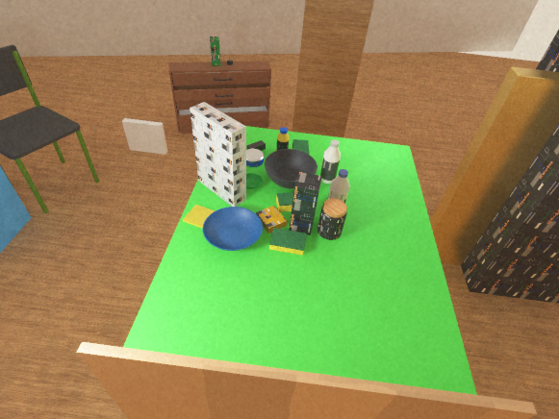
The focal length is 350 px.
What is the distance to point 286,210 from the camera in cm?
121.6

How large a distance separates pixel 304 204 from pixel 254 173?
335 mm

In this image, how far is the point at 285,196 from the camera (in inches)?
48.14

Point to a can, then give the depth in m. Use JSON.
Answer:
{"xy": [254, 158], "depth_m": 1.371}

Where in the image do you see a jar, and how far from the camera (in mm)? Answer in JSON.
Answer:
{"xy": [332, 219], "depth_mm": 1068}

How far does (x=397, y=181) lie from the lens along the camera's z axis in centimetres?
138.3

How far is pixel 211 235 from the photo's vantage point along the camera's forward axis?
110.2cm

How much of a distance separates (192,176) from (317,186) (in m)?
1.829

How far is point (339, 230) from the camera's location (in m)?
1.108

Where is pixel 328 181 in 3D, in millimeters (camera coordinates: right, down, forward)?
(186, -108, 1335)

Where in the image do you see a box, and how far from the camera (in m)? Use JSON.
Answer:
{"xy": [271, 219], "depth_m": 1.153}

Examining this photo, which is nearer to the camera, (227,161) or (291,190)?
(227,161)

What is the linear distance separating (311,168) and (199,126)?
445mm

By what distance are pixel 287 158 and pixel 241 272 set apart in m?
0.531

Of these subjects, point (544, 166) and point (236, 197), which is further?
point (544, 166)

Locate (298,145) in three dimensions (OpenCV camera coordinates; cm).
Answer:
(7.9, -26.2, 144.2)

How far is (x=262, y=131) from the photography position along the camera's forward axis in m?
1.575

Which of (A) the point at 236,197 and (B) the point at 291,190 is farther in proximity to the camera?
(B) the point at 291,190

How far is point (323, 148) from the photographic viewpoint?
4.957 ft

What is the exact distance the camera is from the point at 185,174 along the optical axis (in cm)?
268.5
